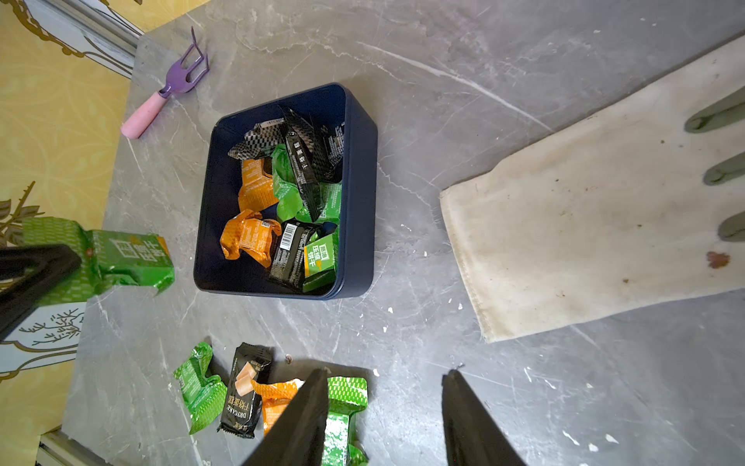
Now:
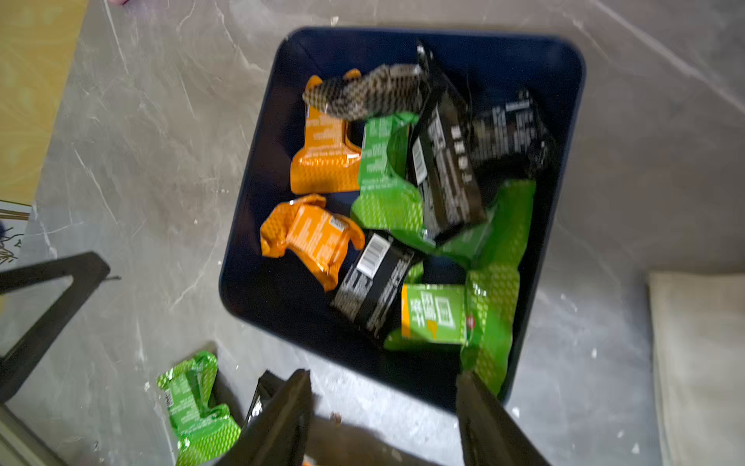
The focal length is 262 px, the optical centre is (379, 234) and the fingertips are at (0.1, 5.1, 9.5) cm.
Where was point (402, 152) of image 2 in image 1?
[288, 168]
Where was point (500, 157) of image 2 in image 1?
[342, 152]
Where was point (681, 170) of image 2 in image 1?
[447, 127]
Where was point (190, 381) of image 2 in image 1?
[193, 364]
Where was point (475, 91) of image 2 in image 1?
[328, 121]
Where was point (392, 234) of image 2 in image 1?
[298, 220]
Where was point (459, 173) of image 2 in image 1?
[300, 165]
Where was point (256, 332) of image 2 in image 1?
[234, 317]
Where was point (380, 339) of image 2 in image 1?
[299, 288]
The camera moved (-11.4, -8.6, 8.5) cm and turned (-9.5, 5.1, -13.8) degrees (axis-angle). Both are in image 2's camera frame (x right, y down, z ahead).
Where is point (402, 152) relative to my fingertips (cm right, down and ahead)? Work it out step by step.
Match in image 1: (288, 168)
Lens distortion: small
Corrected for the turn = (288, 168) rotated by (9.5, -5.1, 13.8) degrees = (280, 91)
Disparity in x = 280 − 402 = -122 px
Pixels from centre = 280 − 379 = -99 px
Depth = (focal length × move right − pixels from centre × move ahead) / disparity = (262 × (-11.4) − (-99) × 8.5) / (-122) = (-2986.8 − (-841.5)) / (-122) = -2145.3 / (-122) = 17.6 cm
Right of the camera ≈ 1.6 cm
Down from the camera ≈ -5.1 cm
From the fingertips = (right, down, depth) − fingertips = (1.6, -5.1, 17.6) − (0.1, 5.1, 9.5) = (1.5, -10.2, 8.1) cm
Is that point where the fingertips would close? no
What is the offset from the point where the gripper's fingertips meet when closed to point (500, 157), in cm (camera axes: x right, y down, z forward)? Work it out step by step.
Match in image 1: (342, 152)
Lens distortion: small
Corrected for the turn = (342, 152) rotated by (9.5, -5.1, 13.8) degrees = (343, 90)
Disparity in x = 343 − 500 = -157 px
Pixels from centre = 343 − 379 = -36 px
Depth = (focal length × move right − pixels from centre × move ahead) / disparity = (262 × (-11.4) − (-36) × 8.5) / (-157) = (-2986.8 − (-306)) / (-157) = -2680.8 / (-157) = 17.1 cm
Right of the camera ≈ 7.9 cm
Down from the camera ≈ -4.7 cm
From the fingertips = (right, down, depth) − fingertips = (7.9, -4.7, 17.1) − (0.1, 5.1, 9.5) = (7.8, -9.8, 7.6) cm
Is that point where the fingertips would close? no
